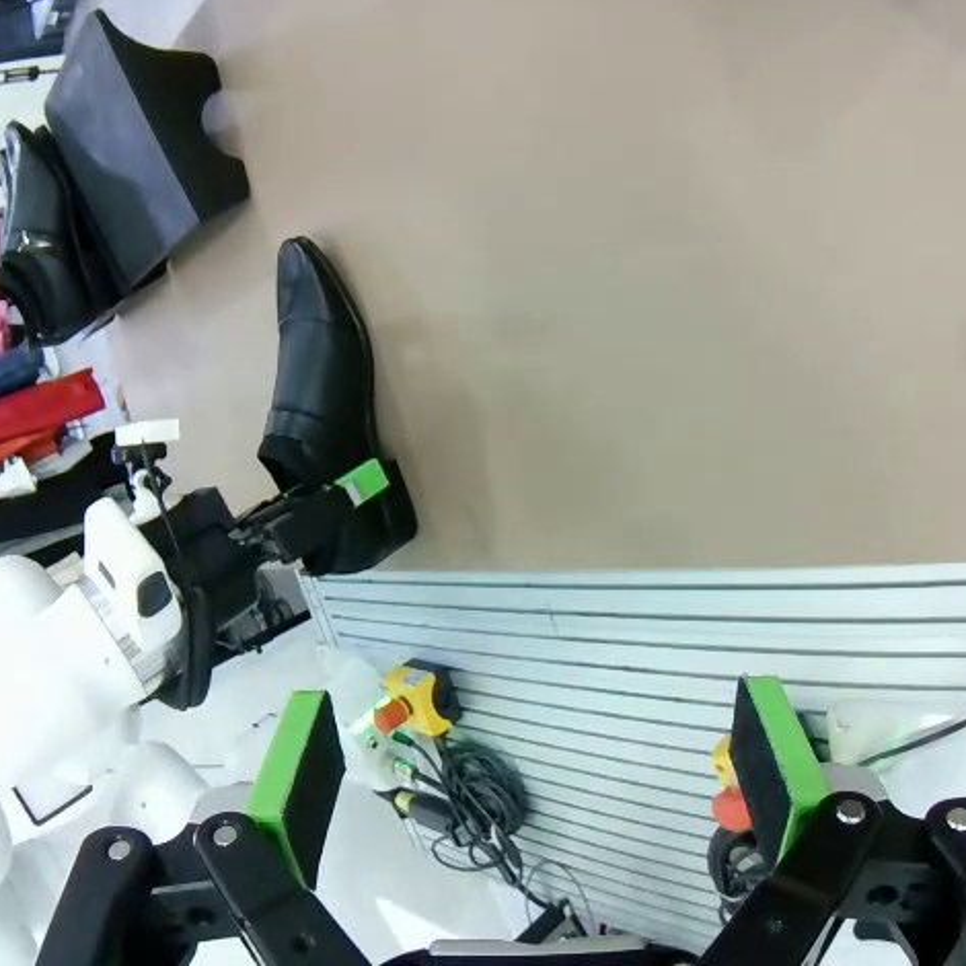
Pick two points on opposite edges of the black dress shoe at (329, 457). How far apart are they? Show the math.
Actual span ≈ 26.2 cm
Edge pixels: (277, 260), (359, 570)
Span in pixels = sqrt((359 - 277)^2 + (570 - 260)^2) = 321 px
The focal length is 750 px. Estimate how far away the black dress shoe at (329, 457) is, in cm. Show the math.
Depth = focal length * actual span / span in pixels = 750 * 26.2 / 321 = 61.2 cm
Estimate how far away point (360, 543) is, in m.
0.58
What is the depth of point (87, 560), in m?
0.43
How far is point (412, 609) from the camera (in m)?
0.94
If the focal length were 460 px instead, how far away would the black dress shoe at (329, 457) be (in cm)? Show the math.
Depth = focal length * actual span / span in pixels = 460 * 26.2 / 321 = 37.5 cm
